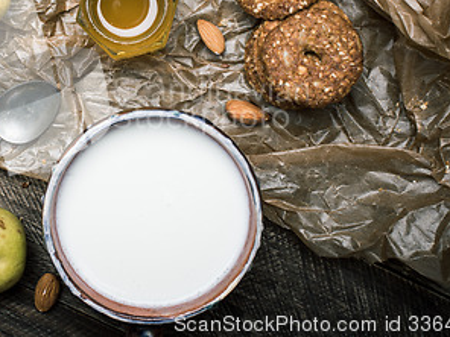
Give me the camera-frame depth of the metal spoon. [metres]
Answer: Roughly 0.526m.
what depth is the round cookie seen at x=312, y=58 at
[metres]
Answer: Roughly 0.495m.
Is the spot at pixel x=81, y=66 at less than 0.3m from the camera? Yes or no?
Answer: No.
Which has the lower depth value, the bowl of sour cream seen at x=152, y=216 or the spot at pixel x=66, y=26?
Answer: The bowl of sour cream seen at x=152, y=216.
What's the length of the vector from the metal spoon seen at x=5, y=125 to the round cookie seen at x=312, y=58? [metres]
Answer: Roughly 0.188m.
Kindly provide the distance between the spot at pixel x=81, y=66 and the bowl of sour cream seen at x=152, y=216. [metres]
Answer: Roughly 0.123m.
